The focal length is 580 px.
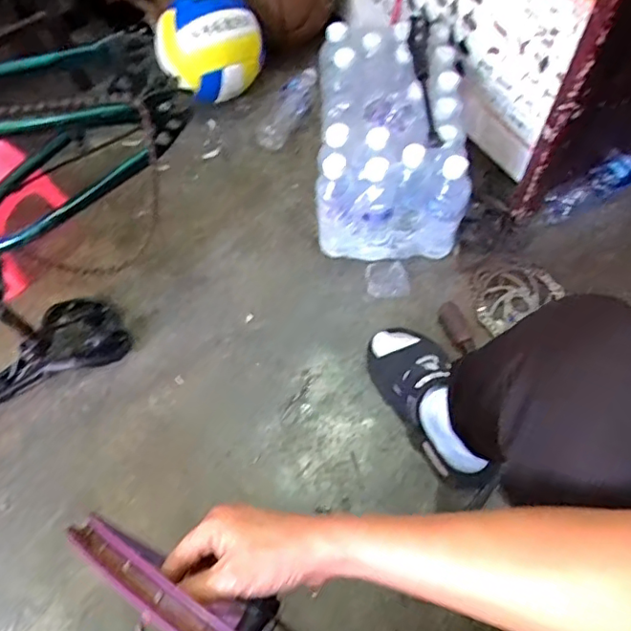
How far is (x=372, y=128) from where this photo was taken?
91.4cm

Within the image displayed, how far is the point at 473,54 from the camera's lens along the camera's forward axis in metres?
1.007

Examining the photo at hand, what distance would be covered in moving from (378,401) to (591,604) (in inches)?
23.55

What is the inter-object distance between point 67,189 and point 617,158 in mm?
1042

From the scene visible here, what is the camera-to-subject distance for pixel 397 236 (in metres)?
1.010

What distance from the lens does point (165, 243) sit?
3.459ft

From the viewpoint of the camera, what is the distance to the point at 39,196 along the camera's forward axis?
100.7 centimetres

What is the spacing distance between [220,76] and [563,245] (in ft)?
2.326

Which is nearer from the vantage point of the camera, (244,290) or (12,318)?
(12,318)

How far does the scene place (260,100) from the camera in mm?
1218

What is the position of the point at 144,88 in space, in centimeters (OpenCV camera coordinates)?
(-22.4, -29.8, 76.1)

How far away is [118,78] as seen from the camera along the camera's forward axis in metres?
0.736

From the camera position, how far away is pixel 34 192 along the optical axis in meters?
1.002

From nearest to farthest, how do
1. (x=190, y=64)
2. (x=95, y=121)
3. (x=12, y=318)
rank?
(x=95, y=121) < (x=12, y=318) < (x=190, y=64)

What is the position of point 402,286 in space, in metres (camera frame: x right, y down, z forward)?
(0.152, -0.051, 1.007)

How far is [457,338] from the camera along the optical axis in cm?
94.1

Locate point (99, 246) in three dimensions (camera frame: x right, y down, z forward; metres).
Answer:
(-0.383, -0.123, 1.032)

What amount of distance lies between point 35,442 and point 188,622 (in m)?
0.591

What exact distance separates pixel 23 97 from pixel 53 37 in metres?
0.164

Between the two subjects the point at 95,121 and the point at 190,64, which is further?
the point at 190,64

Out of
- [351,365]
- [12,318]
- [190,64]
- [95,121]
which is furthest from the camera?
[190,64]

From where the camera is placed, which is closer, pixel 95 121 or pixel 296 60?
pixel 95 121

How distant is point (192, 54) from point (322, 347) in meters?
0.605
